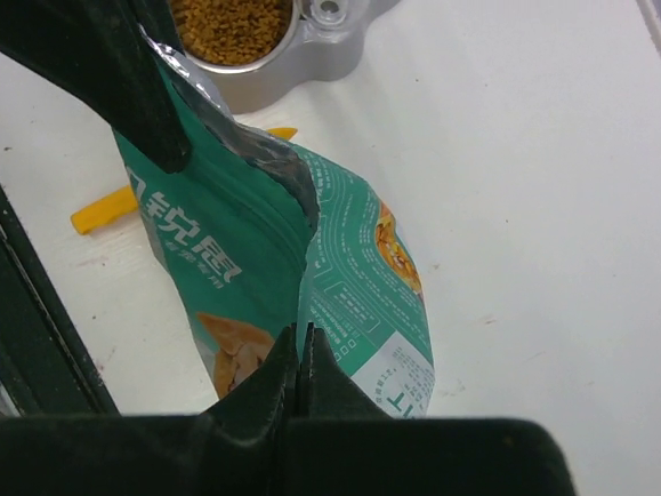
depth from camera for the point near x=338, y=50
Report lengths in inches.
Answer:
About 16.8 inches from the camera.
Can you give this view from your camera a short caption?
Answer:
Gripper at a green bag on a white surface
do i go right to grab the point near x=338, y=50? (yes/no)
Answer:
Yes
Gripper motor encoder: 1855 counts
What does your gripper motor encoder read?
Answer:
1855 counts
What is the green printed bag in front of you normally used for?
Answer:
Packaging food
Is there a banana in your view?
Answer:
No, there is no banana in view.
